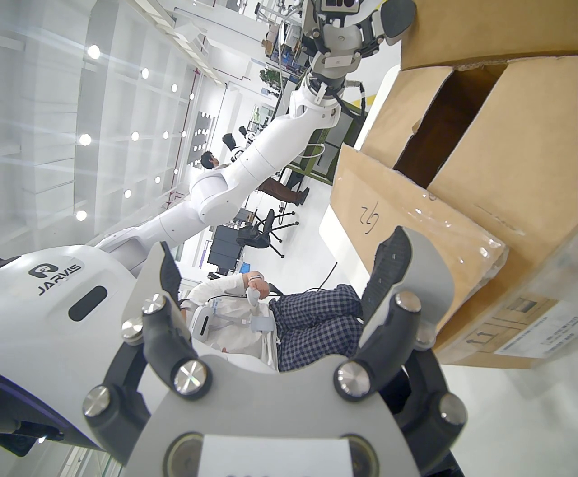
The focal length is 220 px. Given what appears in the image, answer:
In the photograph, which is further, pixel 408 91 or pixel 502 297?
pixel 408 91

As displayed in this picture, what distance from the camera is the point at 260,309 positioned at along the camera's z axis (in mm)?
1044

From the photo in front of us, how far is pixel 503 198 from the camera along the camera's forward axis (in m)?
0.132

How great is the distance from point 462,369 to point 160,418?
14.76 inches

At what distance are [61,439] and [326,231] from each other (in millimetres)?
785

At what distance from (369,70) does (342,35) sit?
2.747m

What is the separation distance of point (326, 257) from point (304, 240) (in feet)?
2.307

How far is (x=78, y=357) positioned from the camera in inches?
10.77

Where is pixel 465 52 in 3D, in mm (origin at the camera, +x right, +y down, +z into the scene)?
(173, -167, 176)

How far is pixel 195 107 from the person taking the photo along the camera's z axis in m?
6.069

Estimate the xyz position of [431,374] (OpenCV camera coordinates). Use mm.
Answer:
(50, 47, 67)

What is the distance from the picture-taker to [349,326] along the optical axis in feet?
2.627

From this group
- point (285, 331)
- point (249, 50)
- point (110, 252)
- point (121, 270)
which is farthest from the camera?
point (249, 50)

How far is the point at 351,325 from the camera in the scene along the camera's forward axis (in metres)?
0.800

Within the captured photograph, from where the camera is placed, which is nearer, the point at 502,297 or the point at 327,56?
the point at 502,297

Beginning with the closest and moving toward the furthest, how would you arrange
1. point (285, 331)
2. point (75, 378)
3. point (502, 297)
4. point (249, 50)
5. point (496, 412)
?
point (502, 297) → point (496, 412) → point (75, 378) → point (285, 331) → point (249, 50)

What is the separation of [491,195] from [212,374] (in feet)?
0.647

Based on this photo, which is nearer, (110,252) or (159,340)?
(159,340)

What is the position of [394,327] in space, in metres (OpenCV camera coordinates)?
(0.036, 0.030, 0.067)

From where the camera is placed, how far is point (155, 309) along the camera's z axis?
74 mm

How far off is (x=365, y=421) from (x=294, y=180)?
11.966 feet

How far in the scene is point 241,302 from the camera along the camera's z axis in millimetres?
1037

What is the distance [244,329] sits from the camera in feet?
3.152
